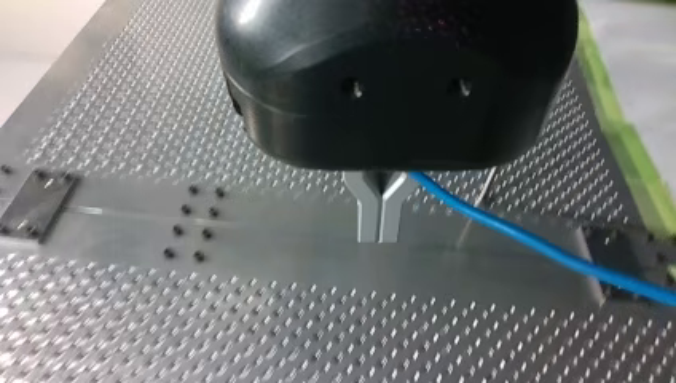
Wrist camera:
> Depth reading at the surface at <106, 59>?
around 0.706 m
> The surface at <415, 311> vs the surface at <644, 248>: is the first one farther from the camera? Reply YES or NO.
NO
> What is the depth value of the surface at <243, 209>?
around 0.542 m
> From where this photo was taken, how far away is the surface at <241, 208>?
around 0.543 m
